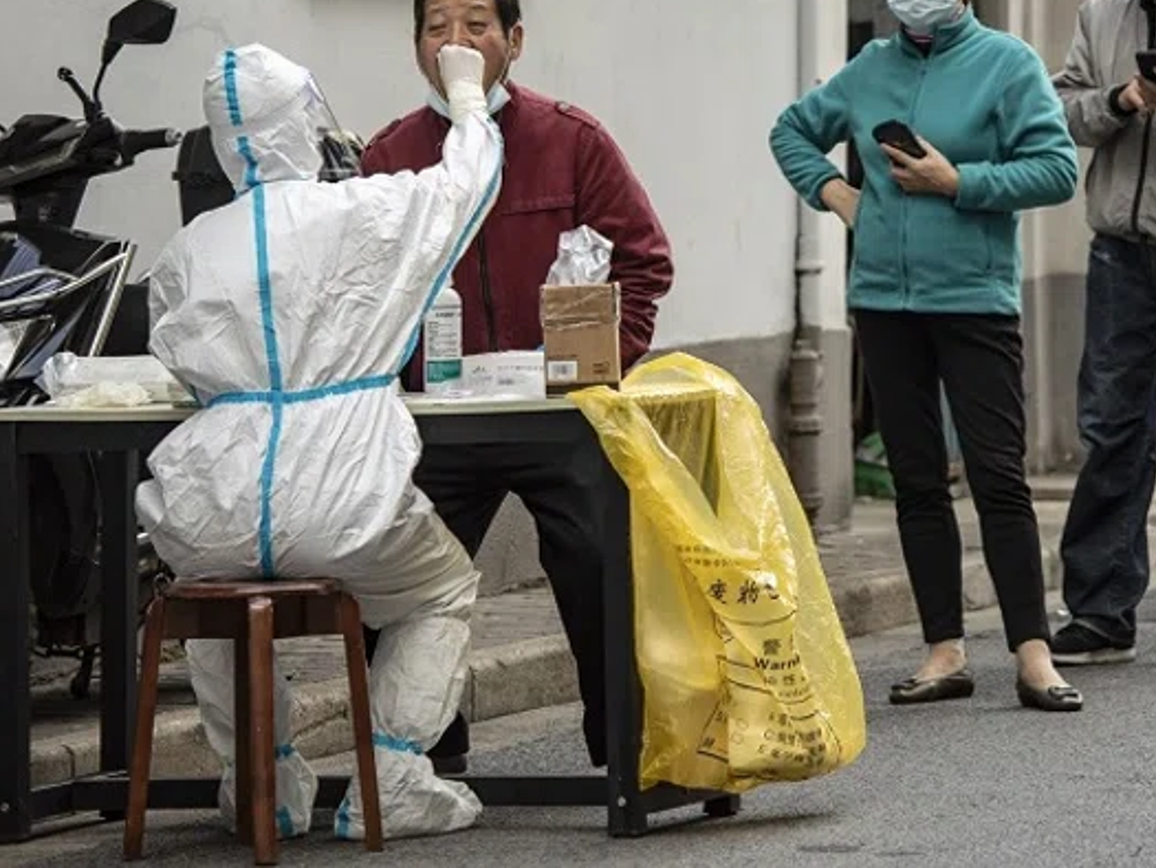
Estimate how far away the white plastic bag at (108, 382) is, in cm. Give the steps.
Endpoints: (40, 386), (186, 390)
True size ≈ 29.3 cm
Apparent size = √((186 - 40)² + (390 - 386)²) = 146 px
Focal length ≈ 8060 px
Distance = focal length · true size / apparent size = 8060 · 29.3 / 146 = 1617.5 cm
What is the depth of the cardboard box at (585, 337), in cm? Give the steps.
Endpoints: (579, 284), (579, 388)
True size ≈ 20.2 cm
Apparent size = 388 - 284 = 104 px
Distance = focal length · true size / apparent size = 8060 · 20.2 / 104 = 1565.5 cm
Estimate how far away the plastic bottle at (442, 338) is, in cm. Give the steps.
Endpoints: (444, 287), (446, 392)
True size ≈ 20.9 cm
Apparent size = √((446 - 444)² + (392 - 287)²) = 105 px
Distance = focal length · true size / apparent size = 8060 · 20.9 / 105 = 1604.3 cm
